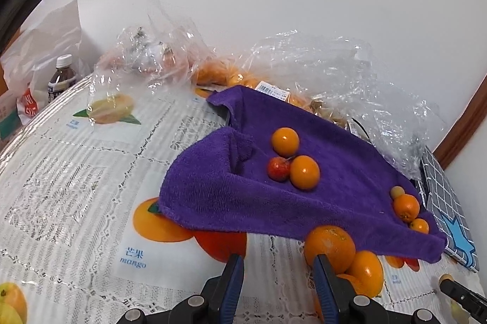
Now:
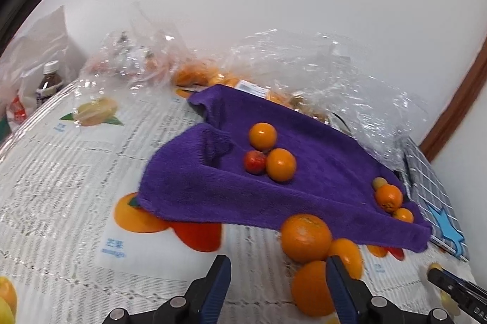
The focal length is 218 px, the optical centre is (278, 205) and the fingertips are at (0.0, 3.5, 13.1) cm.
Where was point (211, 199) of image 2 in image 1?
[235, 207]
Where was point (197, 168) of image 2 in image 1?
[222, 175]
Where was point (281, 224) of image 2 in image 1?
[306, 235]
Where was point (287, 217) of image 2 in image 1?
[313, 229]
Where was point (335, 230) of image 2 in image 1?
[358, 242]
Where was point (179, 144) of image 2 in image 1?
[203, 148]
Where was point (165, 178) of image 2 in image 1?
[188, 185]
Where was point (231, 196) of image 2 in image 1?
[256, 205]
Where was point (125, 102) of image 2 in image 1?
[142, 100]
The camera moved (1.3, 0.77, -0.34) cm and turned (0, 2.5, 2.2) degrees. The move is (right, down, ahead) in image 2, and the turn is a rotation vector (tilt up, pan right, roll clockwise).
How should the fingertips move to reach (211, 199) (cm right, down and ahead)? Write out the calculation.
Same point in image 1: (235, 207)
Lens distortion: too large to triangulate
Depth ~ 15.1 cm
Right of the camera ~ -4.8 cm
Down from the camera ~ -0.4 cm
From the fingertips = (right, down, depth) - fingertips = (-4.8, -0.4, 15.1) - (0.0, 3.5, 13.1) = (-4.8, -3.9, 2.0) cm
Between the fingers? no
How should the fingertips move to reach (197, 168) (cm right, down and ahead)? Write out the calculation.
Same point in image 1: (222, 175)
Lens distortion: too large to triangulate
Depth ~ 13.9 cm
Right of the camera ~ -5.5 cm
Down from the camera ~ -2.5 cm
From the fingertips = (right, down, depth) - fingertips = (-5.5, -2.5, 13.9) - (0.0, 3.5, 13.1) = (-5.5, -6.0, 0.8) cm
Between the fingers? no
